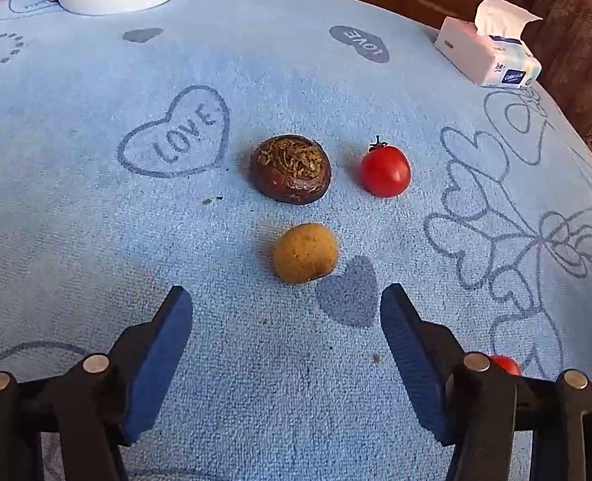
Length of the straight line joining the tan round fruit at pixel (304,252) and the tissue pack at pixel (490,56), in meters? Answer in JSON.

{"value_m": 0.341}

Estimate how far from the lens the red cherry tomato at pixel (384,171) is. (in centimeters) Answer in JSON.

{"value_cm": 19.2}

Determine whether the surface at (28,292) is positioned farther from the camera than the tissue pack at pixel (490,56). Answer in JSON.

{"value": false}

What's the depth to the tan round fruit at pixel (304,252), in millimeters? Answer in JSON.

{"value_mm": 145}

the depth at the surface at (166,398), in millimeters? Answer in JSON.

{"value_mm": 118}

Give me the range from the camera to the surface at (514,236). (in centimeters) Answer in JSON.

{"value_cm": 21.3}

